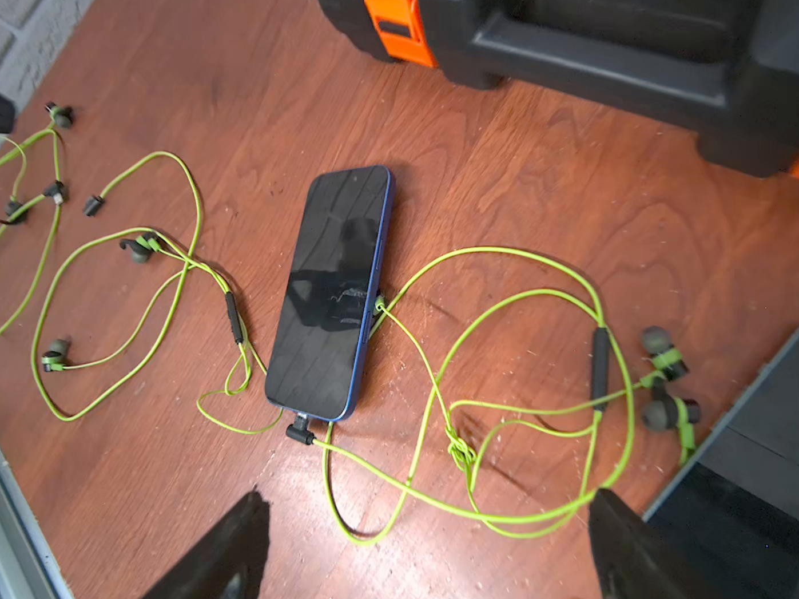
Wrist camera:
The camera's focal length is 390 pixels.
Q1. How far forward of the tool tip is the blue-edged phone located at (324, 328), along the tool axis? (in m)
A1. 0.132

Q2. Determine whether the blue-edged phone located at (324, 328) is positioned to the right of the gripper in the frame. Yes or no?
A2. no

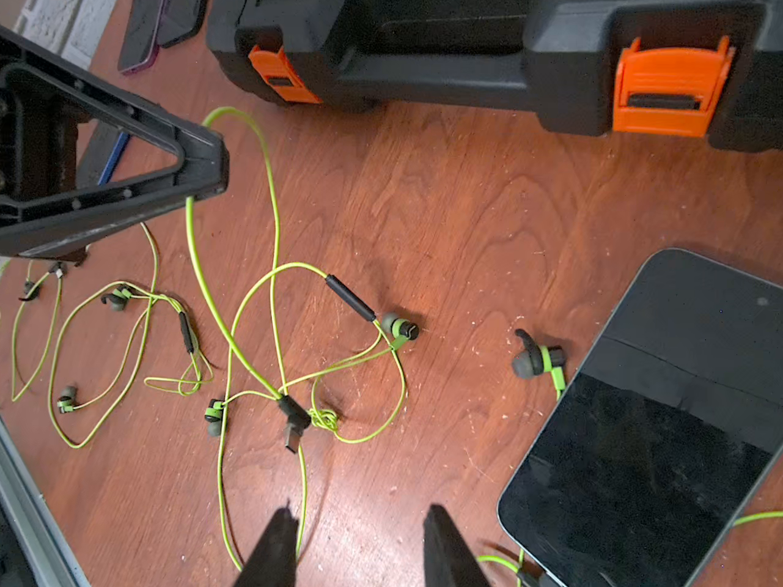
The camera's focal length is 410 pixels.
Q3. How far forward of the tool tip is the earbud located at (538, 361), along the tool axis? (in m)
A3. 0.103

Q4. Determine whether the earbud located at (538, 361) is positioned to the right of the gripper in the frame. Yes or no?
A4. yes

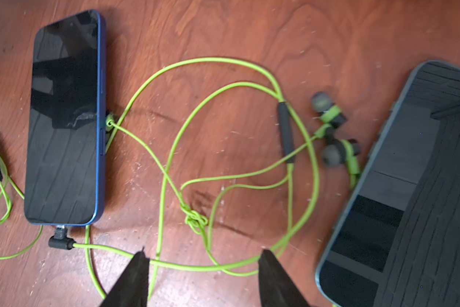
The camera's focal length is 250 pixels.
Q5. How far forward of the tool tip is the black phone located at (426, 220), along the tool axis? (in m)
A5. 0.039

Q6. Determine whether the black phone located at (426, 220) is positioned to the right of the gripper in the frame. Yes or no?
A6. yes

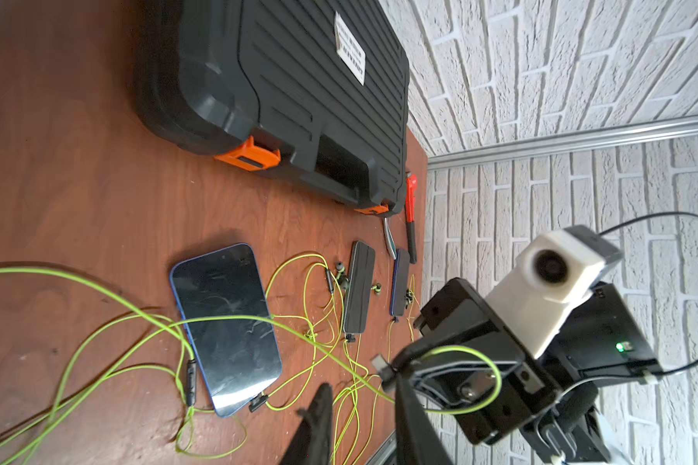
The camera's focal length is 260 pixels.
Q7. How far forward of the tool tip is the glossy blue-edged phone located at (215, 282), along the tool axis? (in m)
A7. 0.133

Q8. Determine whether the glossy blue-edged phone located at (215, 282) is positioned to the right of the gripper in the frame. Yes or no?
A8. no

